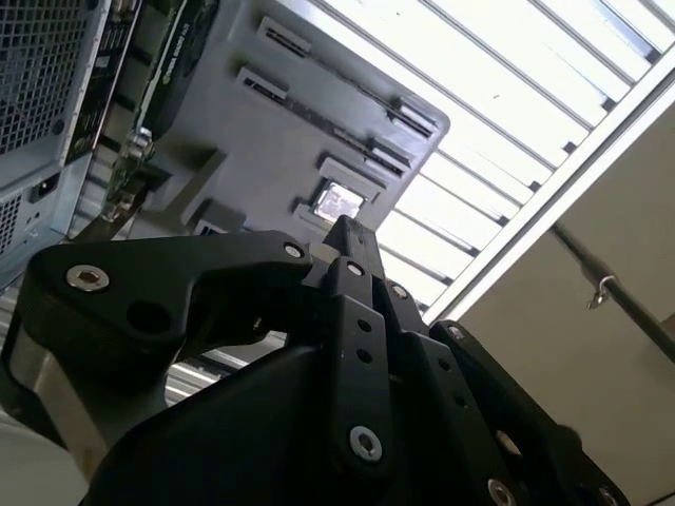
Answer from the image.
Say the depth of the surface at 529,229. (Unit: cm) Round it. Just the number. 38
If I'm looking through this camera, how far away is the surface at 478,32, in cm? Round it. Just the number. 30
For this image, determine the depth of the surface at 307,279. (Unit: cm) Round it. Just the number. 11
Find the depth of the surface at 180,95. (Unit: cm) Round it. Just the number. 28
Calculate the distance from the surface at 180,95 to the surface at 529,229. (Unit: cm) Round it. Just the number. 31
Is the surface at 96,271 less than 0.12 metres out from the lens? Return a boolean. True
